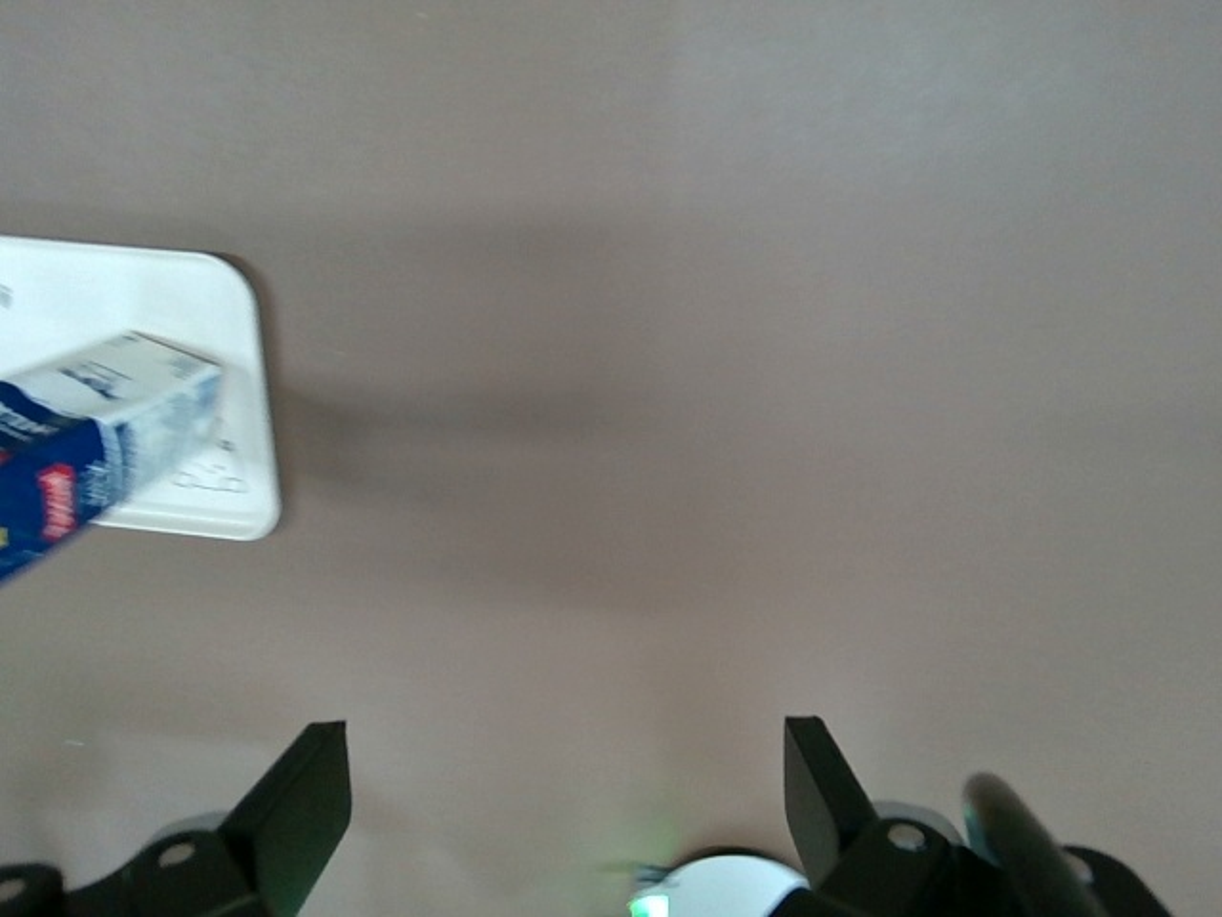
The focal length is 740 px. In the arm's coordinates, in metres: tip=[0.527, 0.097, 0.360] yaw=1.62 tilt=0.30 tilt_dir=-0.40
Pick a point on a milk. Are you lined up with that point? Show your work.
Milk: at (77, 480)
Where the gripper would land: (663, 350)
Gap right in the picture ≈ -0.326 m
Gap up in the picture ≈ -0.045 m
Picture right, in the arm's axes = (cos(yaw), sin(yaw)) = (cos(1.62), sin(1.62)) = (-0.049, 0.999)
Picture up, in the arm's axes = (-sin(yaw), cos(yaw)) = (-0.999, -0.049)
Move = gap right × picture right + gap up × picture up = -0.326 × (-0.049, 0.999) + (-0.045) × (-0.999, -0.049) = (0.061, -0.323) m
Goal = tip + move = (0.527, 0.097) + (0.061, -0.323) = (0.588, -0.226) m
Distance to move = √(0.061² + (-0.323)²) = 0.329 m
Lined up (within 0.02 m)? 0.329 ≥ 0.02, so no
